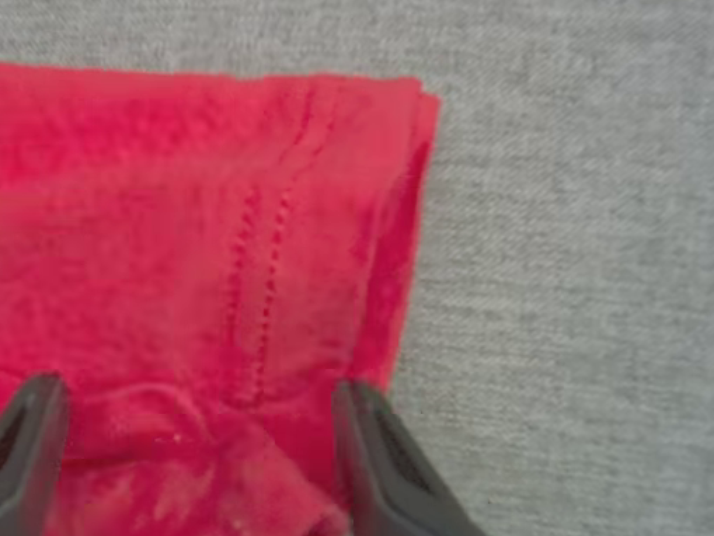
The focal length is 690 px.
If I'm looking through this camera, how far away is the surface at <171, 136>?
=> Roughly 114 millimeters
Depth of the surface at <588, 344> from the viewer?
=> Roughly 116 millimeters
Which is farther out, the surface at <494, 48> or the surface at <413, 493>?
=> The surface at <494, 48>
So how far away from us is the surface at <500, 173> in this picture?
=> Roughly 120 millimeters
Camera distance of the surface at <365, 80>?
=> Roughly 118 millimeters
How far off is the surface at <436, 111> from whoever took this picture?
=> Roughly 120 millimeters
